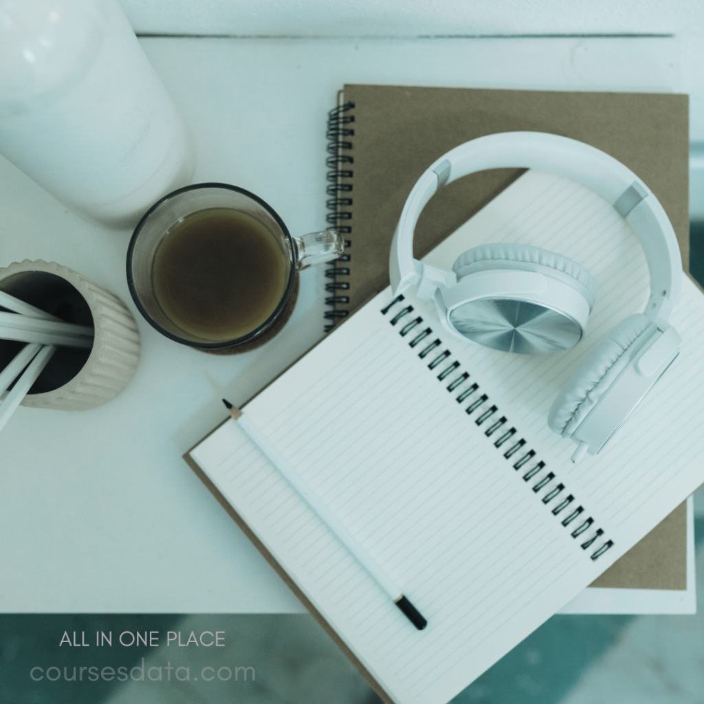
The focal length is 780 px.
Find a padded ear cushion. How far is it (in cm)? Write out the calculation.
Location: (526, 263)
Opposite edges: (460, 255), (592, 277)
Apparent span = sqrt((592 - 460)^2 + (277 - 255)^2) = 134 px
True span: about 7.1 cm
Distance = focal length * true span / apparent span = 780 * 7.1 / 134 = 41.3 cm
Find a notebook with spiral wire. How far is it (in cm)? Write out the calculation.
Location: (443, 122)
Opposite edges: (422, 89), (693, 604)
Apparent span = sqrt((693 - 422)^2 + (604 - 89)^2) = 582 px
True span: about 36.4 cm
Distance = focal length * true span / apparent span = 780 * 36.4 / 582 = 48.8 cm
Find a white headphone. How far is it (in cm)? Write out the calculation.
Location: (553, 284)
Opposite edges: (448, 152), (643, 397)
Apparent span = sqrt((643 - 448)^2 + (397 - 152)^2) = 313 px
True span: about 17.0 cm
Distance = focal length * true span / apparent span = 780 * 17.0 / 313 = 42.4 cm
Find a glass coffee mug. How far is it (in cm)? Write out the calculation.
Location: (220, 267)
Opposite edges: (126, 269), (340, 253)
Apparent span = sqrt((340 - 126)^2 + (269 - 253)^2) = 215 px
True span: about 12.5 cm
Distance = focal length * true span / apparent span = 780 * 12.5 / 215 = 45.3 cm
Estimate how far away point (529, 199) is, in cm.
47.5
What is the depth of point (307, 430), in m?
0.47
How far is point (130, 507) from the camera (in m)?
0.49
